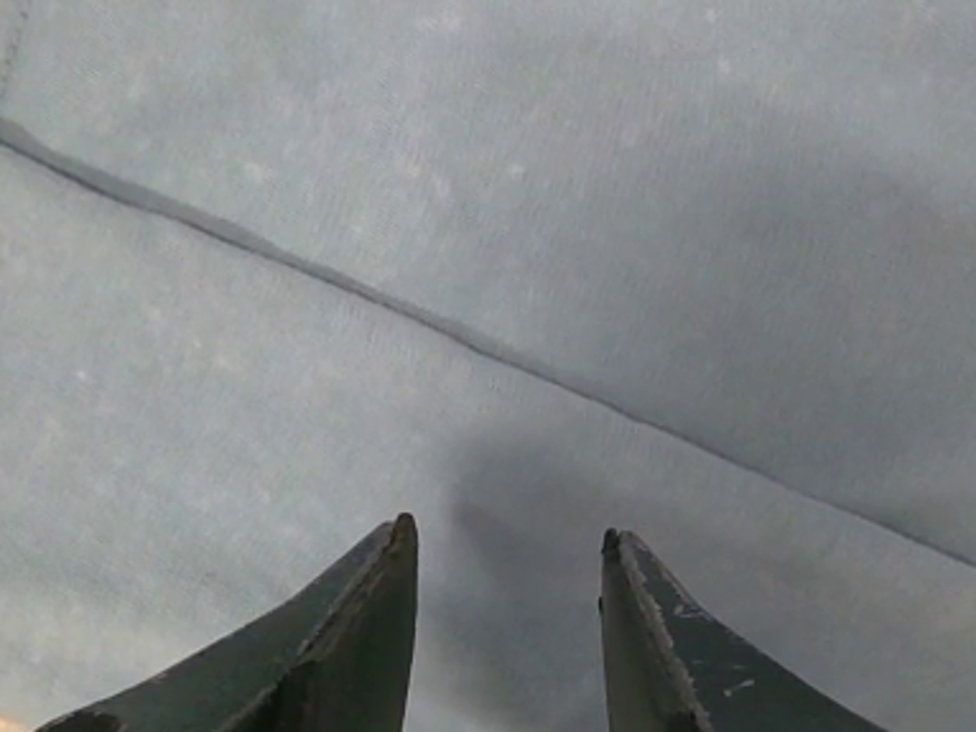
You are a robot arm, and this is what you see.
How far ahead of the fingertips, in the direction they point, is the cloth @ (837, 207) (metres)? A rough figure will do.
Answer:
0.05 metres
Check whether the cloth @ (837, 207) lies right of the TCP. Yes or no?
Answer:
yes
